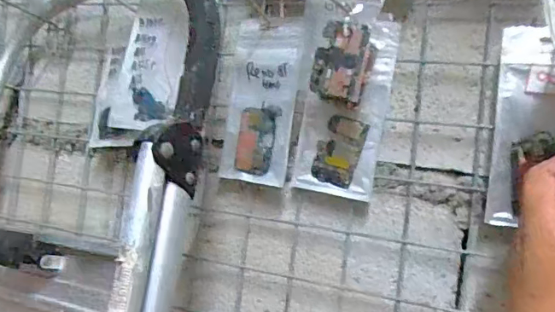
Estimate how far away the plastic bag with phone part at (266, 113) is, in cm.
50.2
